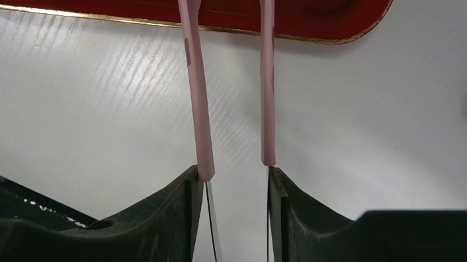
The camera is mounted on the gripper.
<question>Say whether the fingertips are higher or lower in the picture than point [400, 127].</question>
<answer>Lower.</answer>
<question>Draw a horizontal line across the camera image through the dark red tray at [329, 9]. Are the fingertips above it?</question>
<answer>No.</answer>
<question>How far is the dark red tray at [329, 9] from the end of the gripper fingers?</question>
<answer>Around 111mm.</answer>
